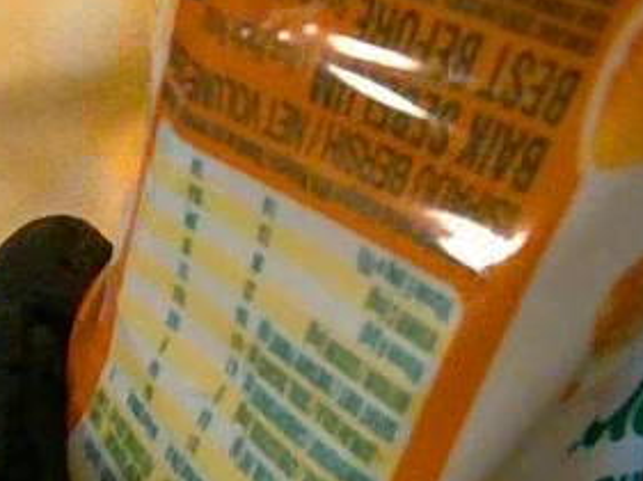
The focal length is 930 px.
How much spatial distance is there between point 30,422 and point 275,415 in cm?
1.9

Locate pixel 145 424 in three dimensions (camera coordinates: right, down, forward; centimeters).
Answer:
(-1.2, 1.2, 6.3)

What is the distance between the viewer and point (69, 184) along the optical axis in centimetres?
11.6

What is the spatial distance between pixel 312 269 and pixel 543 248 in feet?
0.044

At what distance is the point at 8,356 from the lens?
68 mm

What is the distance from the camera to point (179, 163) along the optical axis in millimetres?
60

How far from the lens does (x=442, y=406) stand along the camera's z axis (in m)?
0.056

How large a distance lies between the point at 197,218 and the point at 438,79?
0.017 meters

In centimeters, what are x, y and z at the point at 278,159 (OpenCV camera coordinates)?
(-0.3, -0.5, 5.8)

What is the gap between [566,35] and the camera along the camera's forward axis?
5.4 centimetres

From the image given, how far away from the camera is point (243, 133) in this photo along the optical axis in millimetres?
58

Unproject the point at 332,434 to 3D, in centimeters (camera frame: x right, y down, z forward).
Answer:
(0.1, 1.2, 5.8)

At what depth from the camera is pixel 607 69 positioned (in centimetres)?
5.4

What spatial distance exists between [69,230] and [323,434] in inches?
1.43

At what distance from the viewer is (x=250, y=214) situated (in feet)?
0.192

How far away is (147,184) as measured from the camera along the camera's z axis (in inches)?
2.47

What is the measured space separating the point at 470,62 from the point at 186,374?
26 millimetres
